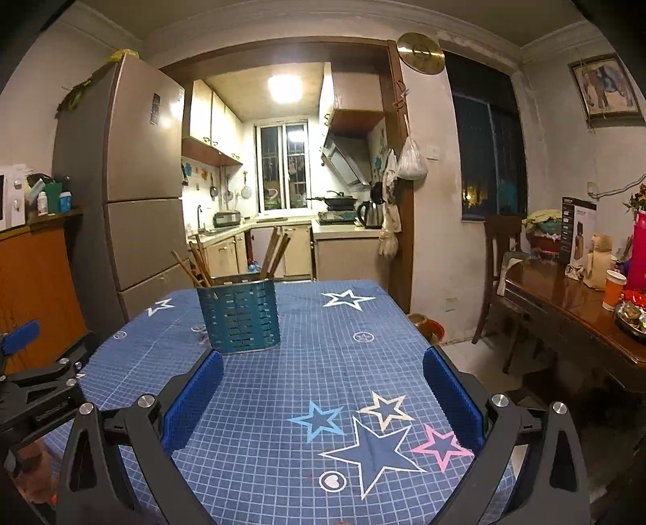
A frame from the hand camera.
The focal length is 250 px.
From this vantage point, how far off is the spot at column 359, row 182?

2310mm

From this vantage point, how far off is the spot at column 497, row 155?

1378mm

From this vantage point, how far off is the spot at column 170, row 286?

1076mm

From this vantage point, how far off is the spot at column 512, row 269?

844mm

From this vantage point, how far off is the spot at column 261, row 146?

3267mm

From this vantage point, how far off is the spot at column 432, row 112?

1202mm

